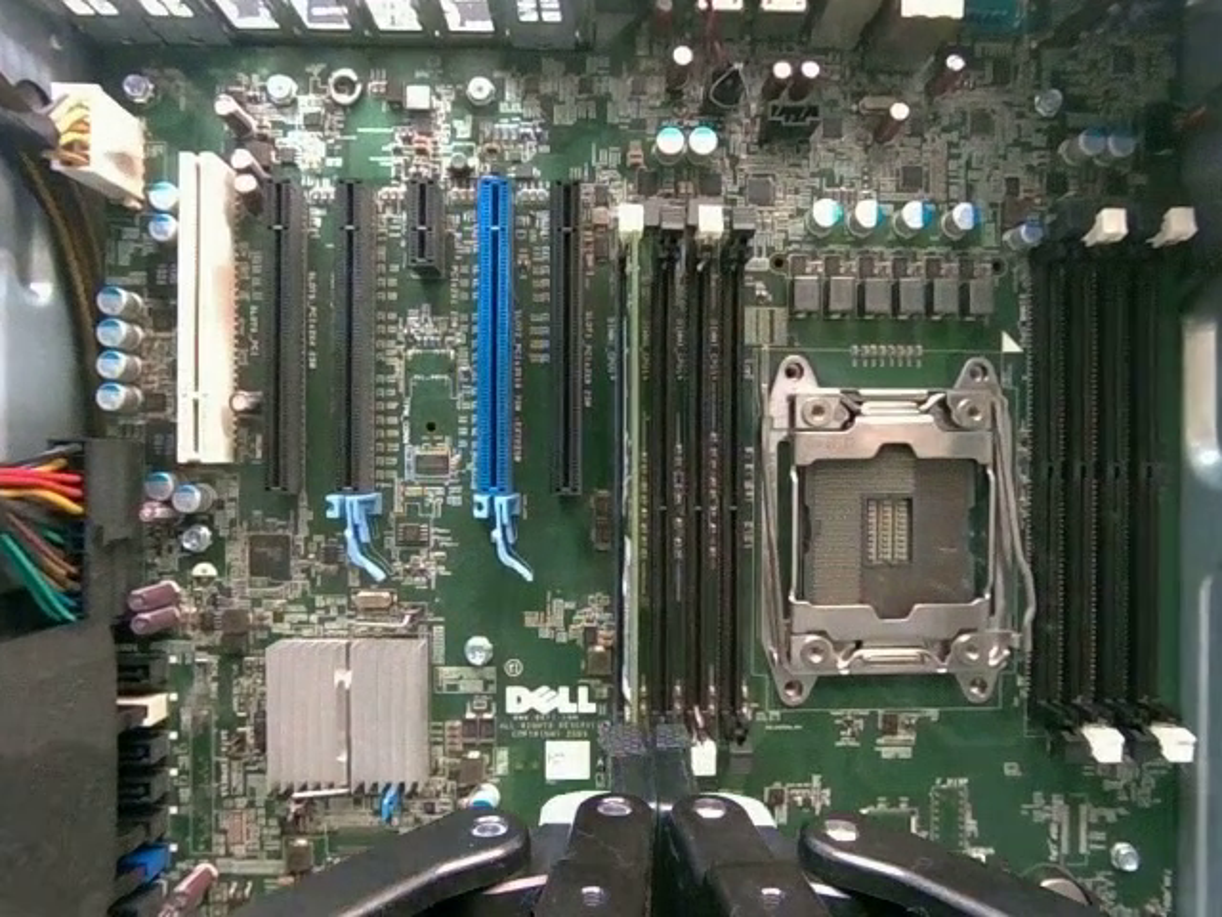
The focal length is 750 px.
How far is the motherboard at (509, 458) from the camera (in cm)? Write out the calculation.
Physical size ≈ 30.7 cm
Edges: (146, 458), (1173, 458)
Size in the image = 1173 - 146 = 1027 px
Distance = focal length · physical size / size in the image = 750 · 30.7 / 1027 = 22.4 cm
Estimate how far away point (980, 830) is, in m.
0.23
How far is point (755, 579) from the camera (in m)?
0.22
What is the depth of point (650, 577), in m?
0.22
